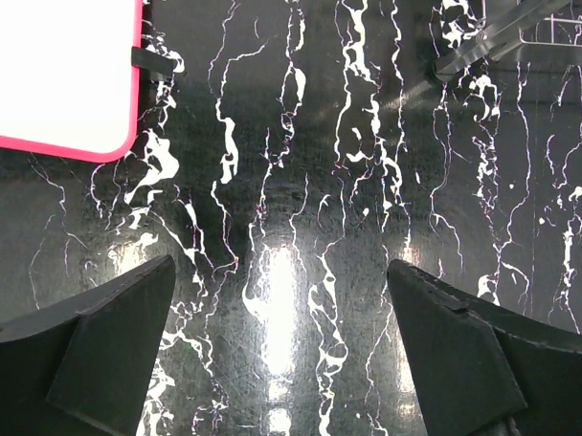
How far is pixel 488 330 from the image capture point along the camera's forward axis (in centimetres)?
8.0

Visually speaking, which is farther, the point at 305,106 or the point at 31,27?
the point at 305,106

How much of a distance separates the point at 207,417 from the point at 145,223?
0.159 m

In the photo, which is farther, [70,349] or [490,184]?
[490,184]

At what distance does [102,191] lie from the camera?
273mm

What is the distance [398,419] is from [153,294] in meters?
0.289

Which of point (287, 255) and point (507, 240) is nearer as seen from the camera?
point (287, 255)

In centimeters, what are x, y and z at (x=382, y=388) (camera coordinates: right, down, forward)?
(8.0, 14.9, 32.3)

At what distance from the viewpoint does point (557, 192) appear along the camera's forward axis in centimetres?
37.4

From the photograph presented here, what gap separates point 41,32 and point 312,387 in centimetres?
31.1

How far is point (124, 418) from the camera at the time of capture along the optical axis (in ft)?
0.341

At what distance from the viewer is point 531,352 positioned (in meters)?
0.066

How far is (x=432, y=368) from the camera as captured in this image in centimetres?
10.8

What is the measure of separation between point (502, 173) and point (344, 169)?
6.39 inches

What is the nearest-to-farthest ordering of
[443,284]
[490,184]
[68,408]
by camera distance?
[68,408]
[443,284]
[490,184]

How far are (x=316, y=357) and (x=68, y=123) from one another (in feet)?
0.815

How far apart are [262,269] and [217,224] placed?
51 millimetres

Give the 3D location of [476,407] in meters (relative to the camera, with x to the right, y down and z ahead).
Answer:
(0.042, 0.043, 0.084)

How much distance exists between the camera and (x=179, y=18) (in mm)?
290

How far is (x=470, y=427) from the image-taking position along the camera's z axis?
0.283 feet

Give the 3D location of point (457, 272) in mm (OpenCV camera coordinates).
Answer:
(153, 51, 344)

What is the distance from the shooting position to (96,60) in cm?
23.4

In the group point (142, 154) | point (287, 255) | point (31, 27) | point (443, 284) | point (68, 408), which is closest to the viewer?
point (68, 408)
